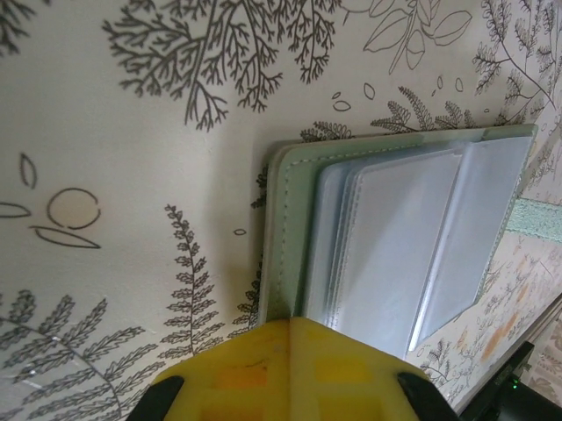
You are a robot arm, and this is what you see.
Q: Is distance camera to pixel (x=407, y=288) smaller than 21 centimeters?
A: Yes
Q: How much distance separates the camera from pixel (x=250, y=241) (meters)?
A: That's 0.081 meters.
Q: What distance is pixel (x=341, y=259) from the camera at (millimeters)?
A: Pixel (x=341, y=259) sits about 89 millimeters away.
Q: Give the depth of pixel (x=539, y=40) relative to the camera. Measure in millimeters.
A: About 144 millimeters from the camera.
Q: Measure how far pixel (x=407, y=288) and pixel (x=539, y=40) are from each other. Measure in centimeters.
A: It comes to 12.1 centimeters.
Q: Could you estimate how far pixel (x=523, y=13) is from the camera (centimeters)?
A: Maybe 12.7 centimeters.
